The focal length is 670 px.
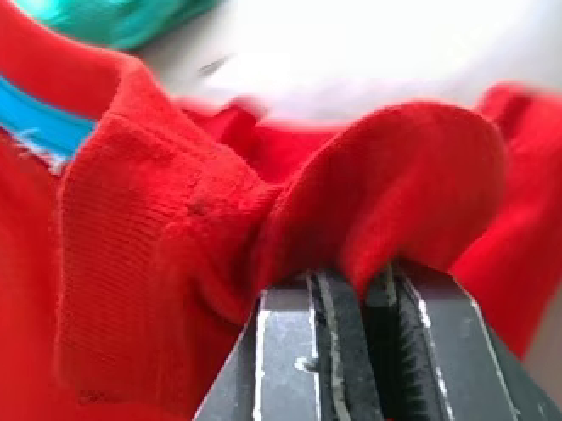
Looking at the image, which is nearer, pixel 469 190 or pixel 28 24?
pixel 469 190

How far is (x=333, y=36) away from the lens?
11.24 inches

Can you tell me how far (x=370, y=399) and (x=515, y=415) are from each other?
1.4cm

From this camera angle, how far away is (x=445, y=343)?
2.71 inches

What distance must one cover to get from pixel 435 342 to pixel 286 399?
0.057ft

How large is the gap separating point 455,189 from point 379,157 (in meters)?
0.012

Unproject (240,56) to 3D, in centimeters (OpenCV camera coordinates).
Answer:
(-2.0, -7.3, 31.8)

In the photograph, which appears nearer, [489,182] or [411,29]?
[489,182]

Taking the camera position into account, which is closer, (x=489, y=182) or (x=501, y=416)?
(x=501, y=416)

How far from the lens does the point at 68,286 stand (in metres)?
0.112

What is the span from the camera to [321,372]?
6.6 centimetres

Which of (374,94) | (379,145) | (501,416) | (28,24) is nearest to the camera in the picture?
(501,416)

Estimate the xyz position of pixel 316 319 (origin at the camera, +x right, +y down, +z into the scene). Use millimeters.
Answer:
(4, 12, 73)

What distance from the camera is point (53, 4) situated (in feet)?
1.183

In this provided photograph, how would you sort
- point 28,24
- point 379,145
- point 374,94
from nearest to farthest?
point 379,145 < point 28,24 < point 374,94

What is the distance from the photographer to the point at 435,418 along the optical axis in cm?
6.2

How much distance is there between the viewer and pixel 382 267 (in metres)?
0.085

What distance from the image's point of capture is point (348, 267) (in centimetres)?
8.5

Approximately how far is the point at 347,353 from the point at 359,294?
0.045 ft

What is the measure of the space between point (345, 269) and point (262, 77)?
0.735 feet

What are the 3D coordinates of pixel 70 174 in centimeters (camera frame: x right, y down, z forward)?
(-3.4, -0.6, 10.9)

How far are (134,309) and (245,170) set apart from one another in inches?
1.12

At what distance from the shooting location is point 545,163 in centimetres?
15.4
